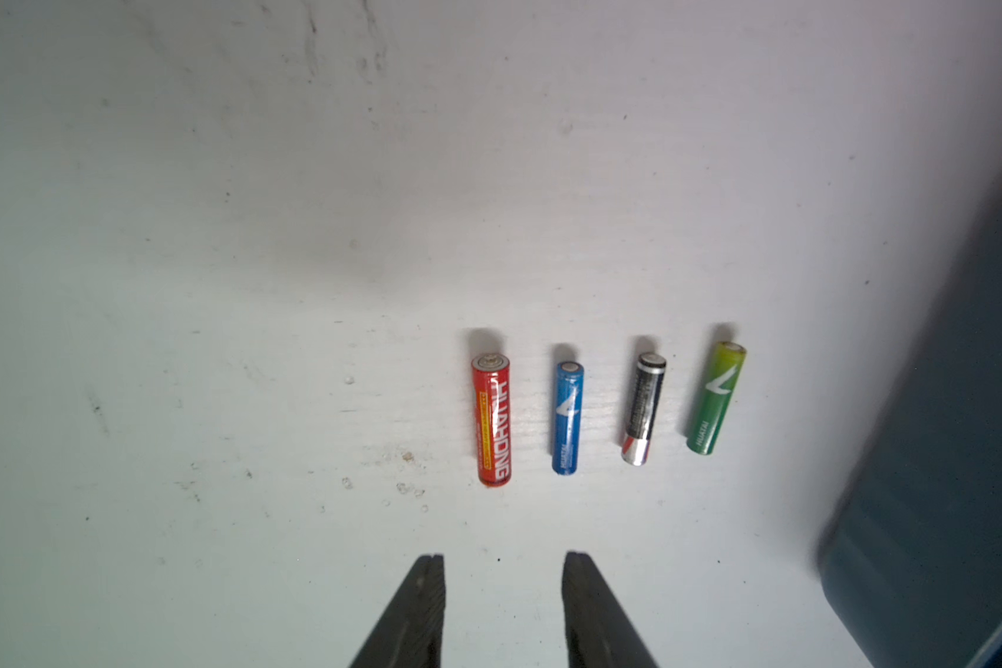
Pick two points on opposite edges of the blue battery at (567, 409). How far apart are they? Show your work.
Real size ≈ 4.4 cm
Opposite edges: (565, 475), (570, 362)
Size in pixels = sqrt((570 - 565)^2 + (475 - 362)^2) = 113 px
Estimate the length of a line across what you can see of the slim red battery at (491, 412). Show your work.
Real size ≈ 4.8 cm
Opposite edges: (490, 353), (493, 486)
Size in pixels = sqrt((493 - 490)^2 + (486 - 353)^2) = 133 px
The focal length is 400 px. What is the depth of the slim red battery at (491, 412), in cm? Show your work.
Depth = focal length * real size / size in pixels = 400 * 4.8 / 133 = 14.4 cm
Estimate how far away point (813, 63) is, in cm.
11.6
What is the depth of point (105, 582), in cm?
16.9
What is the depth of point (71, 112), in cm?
10.5
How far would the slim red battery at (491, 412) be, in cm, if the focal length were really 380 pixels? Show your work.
Depth = focal length * real size / size in pixels = 380 * 4.8 / 133 = 13.7 cm
